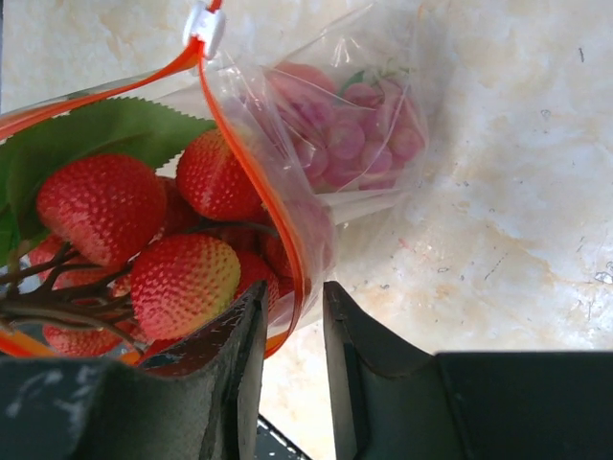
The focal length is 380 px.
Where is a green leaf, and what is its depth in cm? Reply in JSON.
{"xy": [139, 128], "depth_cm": 14.5}
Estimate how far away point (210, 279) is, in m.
0.13
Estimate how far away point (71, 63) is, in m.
0.40
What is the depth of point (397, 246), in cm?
25.9
